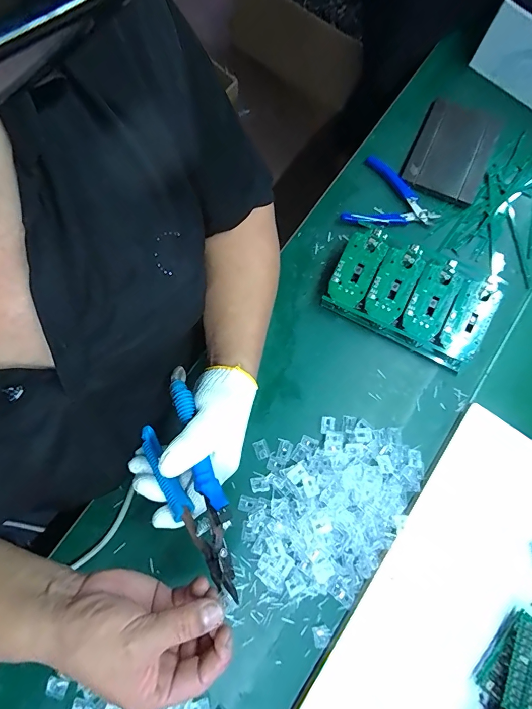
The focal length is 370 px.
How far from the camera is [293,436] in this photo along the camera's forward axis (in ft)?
1.434

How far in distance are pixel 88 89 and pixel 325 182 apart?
102.4 centimetres

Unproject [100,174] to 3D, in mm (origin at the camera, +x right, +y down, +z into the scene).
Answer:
(-94, -102, 213)

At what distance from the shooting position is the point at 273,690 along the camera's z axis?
0.385 meters

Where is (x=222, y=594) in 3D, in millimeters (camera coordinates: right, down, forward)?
(-36, 199, 310)

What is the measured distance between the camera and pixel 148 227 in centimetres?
25.0

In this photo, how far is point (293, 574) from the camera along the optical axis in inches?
15.64

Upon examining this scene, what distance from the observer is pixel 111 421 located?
33.0 centimetres

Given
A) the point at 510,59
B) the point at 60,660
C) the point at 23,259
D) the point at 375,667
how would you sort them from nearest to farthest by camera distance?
the point at 23,259
the point at 60,660
the point at 375,667
the point at 510,59

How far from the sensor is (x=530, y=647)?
1.217 ft

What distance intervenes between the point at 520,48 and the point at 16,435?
69.7cm

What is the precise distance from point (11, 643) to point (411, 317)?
0.469 meters

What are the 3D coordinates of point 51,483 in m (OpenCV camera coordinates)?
(-0.179, 0.107, 0.312)

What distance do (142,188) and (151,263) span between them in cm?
5.1

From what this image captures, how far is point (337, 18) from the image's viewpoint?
0.963m

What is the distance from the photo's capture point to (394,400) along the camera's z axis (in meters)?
0.448

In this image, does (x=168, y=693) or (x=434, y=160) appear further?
(x=434, y=160)

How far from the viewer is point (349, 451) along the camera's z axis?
1.392 ft

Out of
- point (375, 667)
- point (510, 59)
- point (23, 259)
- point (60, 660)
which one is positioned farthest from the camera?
point (510, 59)

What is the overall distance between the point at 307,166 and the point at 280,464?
0.983m

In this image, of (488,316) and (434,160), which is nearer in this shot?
(488,316)

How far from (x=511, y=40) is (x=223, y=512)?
0.650 meters
